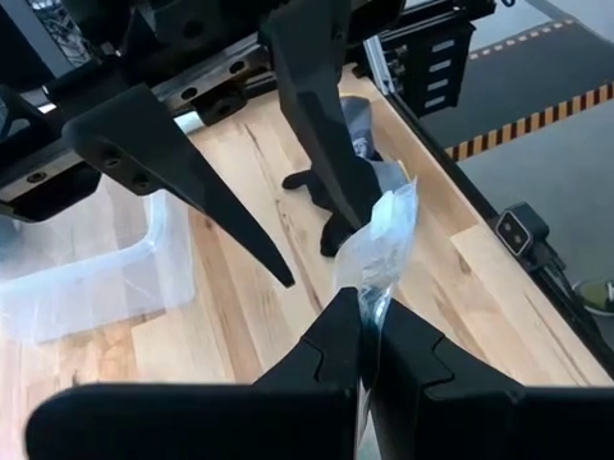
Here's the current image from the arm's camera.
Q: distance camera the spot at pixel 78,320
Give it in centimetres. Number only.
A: 48.5
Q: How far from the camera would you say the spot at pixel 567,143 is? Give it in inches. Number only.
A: 58.3
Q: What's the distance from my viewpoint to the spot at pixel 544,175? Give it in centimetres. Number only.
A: 141.9
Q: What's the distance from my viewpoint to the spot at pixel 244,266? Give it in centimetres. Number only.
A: 52.6
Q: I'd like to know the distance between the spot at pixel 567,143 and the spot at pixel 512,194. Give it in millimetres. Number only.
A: 331
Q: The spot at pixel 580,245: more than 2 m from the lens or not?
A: no
